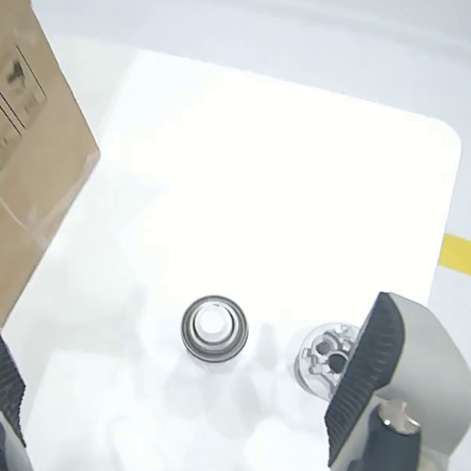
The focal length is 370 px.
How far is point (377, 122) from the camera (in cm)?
36.5
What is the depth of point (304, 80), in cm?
115.4
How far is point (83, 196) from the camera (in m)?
0.381
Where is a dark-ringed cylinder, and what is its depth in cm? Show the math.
Location: (214, 327)
Edges: (214, 296), (214, 363)
Apparent span = 363 - 296 = 67 px
Real span ~ 4.3 cm
Depth = focal length * real span / apparent span = 370 * 4.3 / 67 = 23.7 cm
